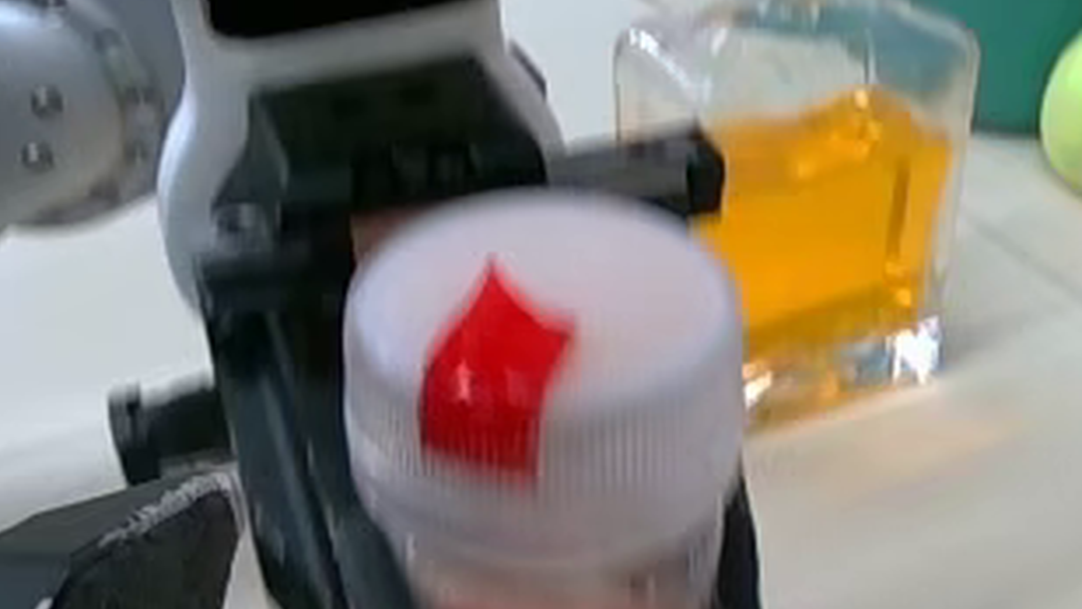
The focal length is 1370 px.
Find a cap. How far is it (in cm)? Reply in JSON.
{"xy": [548, 341], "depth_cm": 11.0}
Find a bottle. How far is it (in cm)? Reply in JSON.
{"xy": [828, 85], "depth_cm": 36.9}
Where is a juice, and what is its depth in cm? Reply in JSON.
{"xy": [828, 229], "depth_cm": 38.7}
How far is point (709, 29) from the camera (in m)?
0.374
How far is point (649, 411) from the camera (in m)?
0.110
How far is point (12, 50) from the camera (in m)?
0.238
